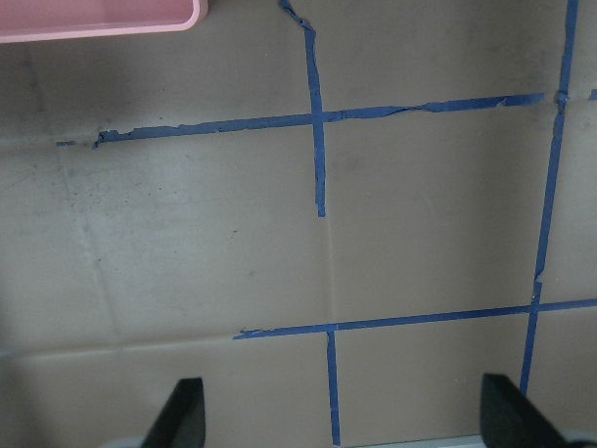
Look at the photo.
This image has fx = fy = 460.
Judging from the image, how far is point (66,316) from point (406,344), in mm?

around 389 millimetres

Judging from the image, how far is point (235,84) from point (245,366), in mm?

around 322 millimetres

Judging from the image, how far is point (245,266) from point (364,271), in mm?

around 130 millimetres

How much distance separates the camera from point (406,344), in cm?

around 53.9 centimetres

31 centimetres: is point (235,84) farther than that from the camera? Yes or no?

yes

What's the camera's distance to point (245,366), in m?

around 0.543 metres

